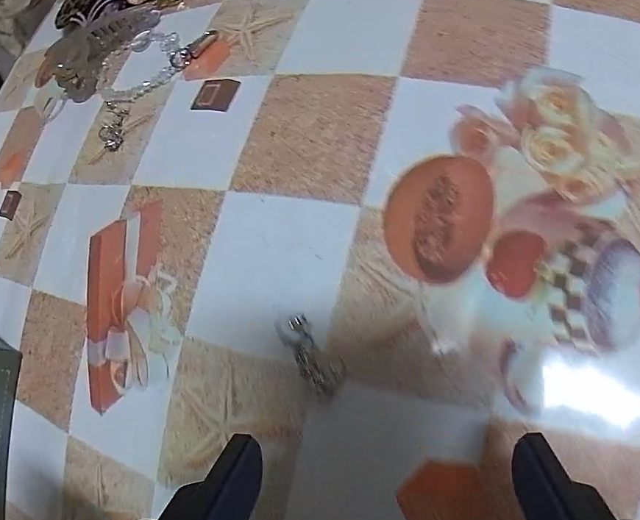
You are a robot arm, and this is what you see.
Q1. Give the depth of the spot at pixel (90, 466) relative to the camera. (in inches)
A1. about 7.4 inches

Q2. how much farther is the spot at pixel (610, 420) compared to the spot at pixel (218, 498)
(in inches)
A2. about 1.6 inches

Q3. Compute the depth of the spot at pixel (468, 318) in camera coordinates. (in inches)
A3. about 6.0 inches

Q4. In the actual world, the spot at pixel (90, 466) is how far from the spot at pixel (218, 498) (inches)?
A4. about 5.9 inches

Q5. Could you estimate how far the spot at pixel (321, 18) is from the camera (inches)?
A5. about 8.6 inches

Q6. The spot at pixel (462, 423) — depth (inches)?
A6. about 5.6 inches

